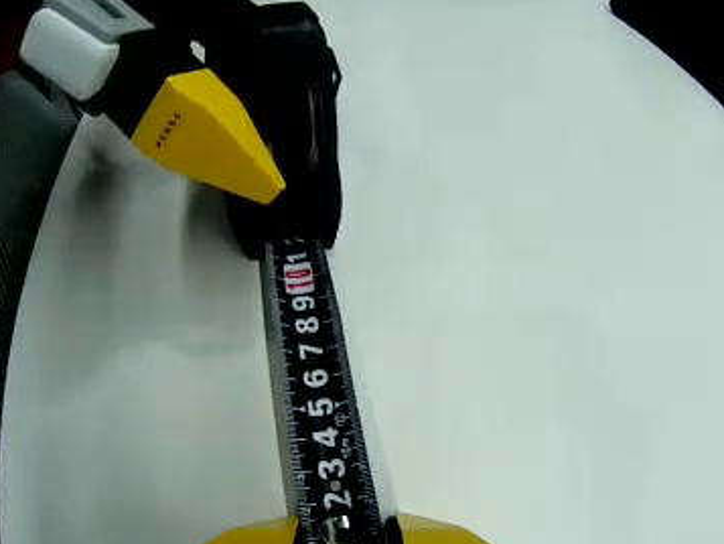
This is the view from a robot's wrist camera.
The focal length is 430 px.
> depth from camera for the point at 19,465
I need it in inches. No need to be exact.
5 inches
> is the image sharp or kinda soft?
It's fairly soft and blurry, with little fine detail.
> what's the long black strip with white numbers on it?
It's the pulled-out tape of a measuring tape.
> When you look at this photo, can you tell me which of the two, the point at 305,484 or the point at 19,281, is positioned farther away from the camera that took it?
the point at 19,281
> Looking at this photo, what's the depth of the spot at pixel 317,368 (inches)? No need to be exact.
5 inches
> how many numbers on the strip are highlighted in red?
Just one
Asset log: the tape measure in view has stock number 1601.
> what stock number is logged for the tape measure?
The tape measure's stock number is 1601.
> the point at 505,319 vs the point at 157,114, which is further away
the point at 505,319
